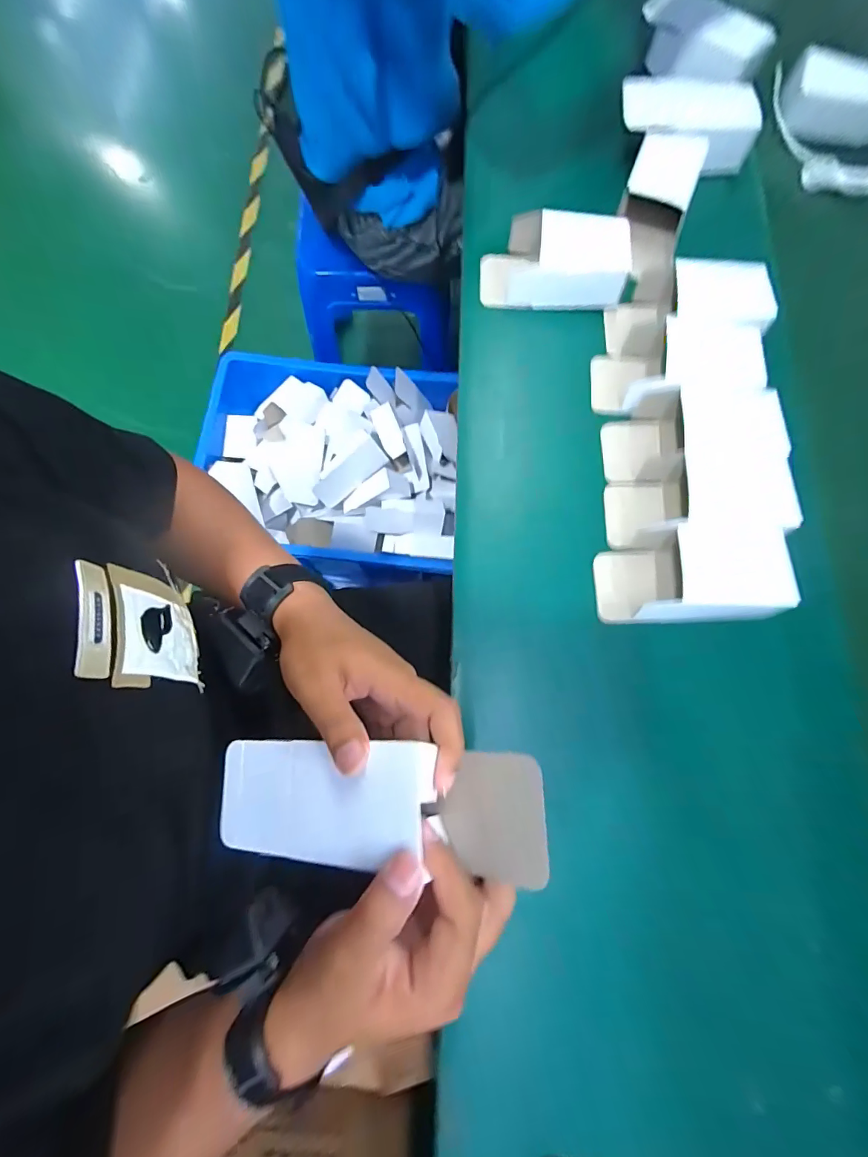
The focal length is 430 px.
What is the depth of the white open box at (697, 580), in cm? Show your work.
Edge pixels: (593, 577), (794, 571)
Actual size ≈ 17.4 cm
Apparent size = √((794 − 593)² + (577 − 571)²) = 201 px
Depth = focal length × actual size / apparent size = 430 × 17.4 / 201 = 37.2 cm
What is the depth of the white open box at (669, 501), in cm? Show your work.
Edge pixels: (604, 518), (796, 497)
Actual size ≈ 17.4 cm
Apparent size = √((796 − 604)² + (518 − 497)²) = 193 px
Depth = focal length × actual size / apparent size = 430 × 17.4 / 193 = 38.8 cm
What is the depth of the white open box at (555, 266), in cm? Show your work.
Edge pixels: (481, 260), (632, 260)
Actual size ≈ 15.6 cm
Apparent size = 632 − 481 = 151 px
Depth = focal length × actual size / apparent size = 430 × 15.6 / 151 = 44.4 cm
